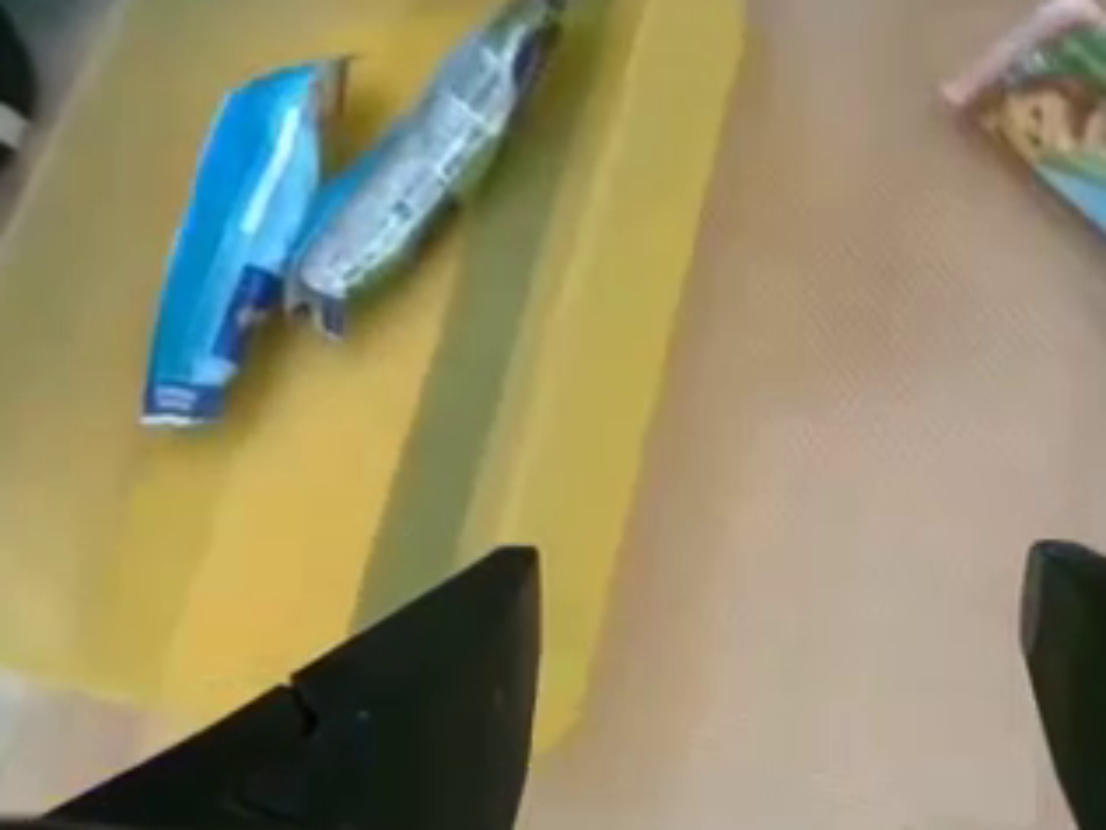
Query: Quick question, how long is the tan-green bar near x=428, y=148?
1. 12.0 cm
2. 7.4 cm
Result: 1
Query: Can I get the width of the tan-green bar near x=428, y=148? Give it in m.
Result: 0.030 m.
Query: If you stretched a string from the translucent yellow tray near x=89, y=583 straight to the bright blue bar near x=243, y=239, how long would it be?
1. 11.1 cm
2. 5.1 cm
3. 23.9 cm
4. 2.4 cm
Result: 1
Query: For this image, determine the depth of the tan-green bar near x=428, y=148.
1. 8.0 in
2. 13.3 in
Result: 2
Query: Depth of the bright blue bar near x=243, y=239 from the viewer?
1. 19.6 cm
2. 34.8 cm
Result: 2
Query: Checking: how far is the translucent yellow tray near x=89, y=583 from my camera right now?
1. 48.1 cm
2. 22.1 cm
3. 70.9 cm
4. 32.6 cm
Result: 4
